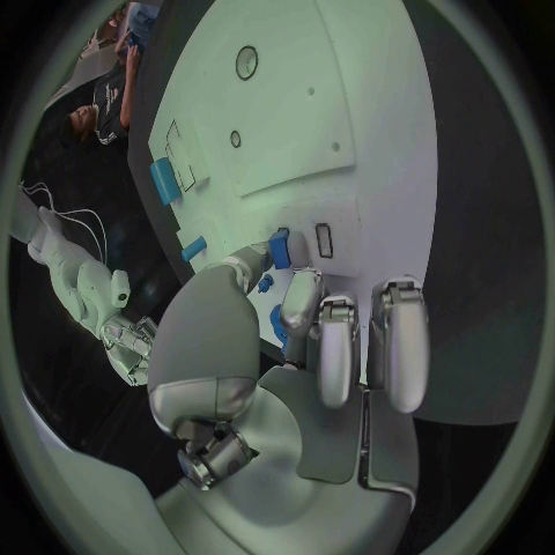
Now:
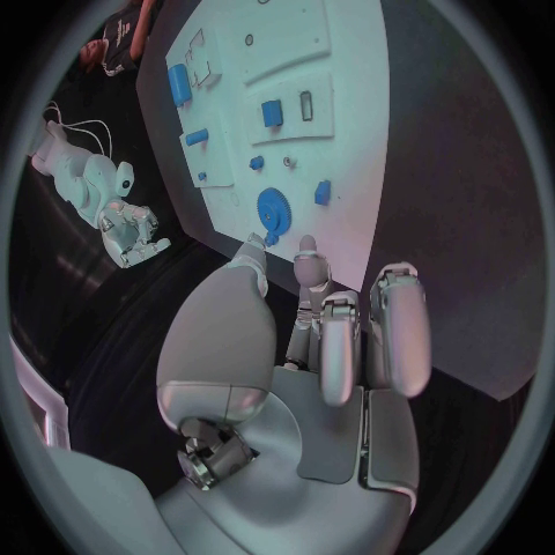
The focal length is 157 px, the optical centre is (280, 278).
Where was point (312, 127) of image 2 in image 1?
[333, 266]
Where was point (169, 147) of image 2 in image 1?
[168, 232]
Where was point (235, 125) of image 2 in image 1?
[234, 238]
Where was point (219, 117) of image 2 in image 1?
[214, 225]
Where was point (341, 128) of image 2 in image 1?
[368, 266]
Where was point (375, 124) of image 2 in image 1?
[410, 263]
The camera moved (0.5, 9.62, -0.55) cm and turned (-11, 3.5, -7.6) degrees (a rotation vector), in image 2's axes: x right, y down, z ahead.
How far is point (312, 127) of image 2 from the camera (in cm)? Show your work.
In image 1: (333, 266)
Lens distortion: too large to triangulate
Depth by eye ≈ 13.0 cm
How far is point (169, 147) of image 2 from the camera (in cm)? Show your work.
In image 1: (168, 232)
Lens distortion: too large to triangulate
Depth by eye ≈ 33.9 cm
